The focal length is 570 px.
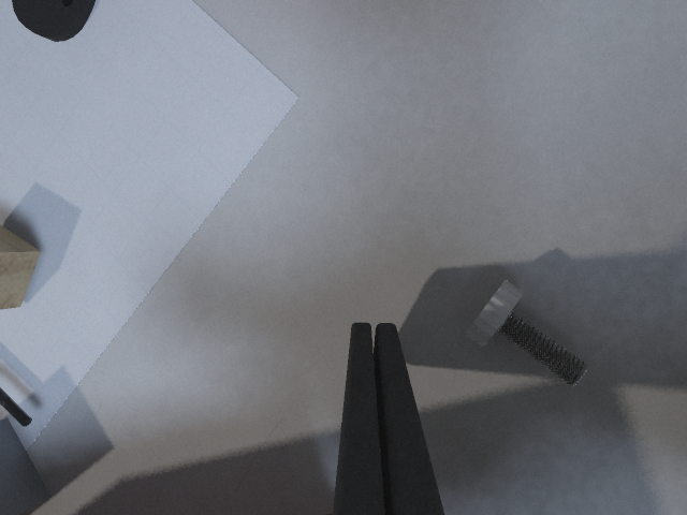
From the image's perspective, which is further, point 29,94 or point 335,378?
point 29,94

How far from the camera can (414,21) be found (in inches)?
5.15

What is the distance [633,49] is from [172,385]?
0.137 m

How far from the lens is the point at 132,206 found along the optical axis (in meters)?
0.158

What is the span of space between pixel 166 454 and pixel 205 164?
0.080 m

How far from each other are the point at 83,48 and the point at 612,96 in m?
0.139

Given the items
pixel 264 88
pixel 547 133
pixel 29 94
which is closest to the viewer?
pixel 547 133

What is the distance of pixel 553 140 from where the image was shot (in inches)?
4.80

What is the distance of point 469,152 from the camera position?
128mm

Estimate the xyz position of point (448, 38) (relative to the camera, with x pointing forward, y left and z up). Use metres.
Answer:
(0.129, -0.024, 0.050)

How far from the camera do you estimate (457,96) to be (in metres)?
0.128

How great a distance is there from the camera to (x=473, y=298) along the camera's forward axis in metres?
0.129

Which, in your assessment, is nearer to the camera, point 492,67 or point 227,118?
point 492,67

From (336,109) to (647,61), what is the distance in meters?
0.067

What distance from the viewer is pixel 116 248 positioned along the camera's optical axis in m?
0.160

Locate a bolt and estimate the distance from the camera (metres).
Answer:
[524,335], 0.116 metres

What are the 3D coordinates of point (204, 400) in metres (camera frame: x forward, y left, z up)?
(0.153, 0.037, -0.038)

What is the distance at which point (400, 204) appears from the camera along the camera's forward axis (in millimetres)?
133
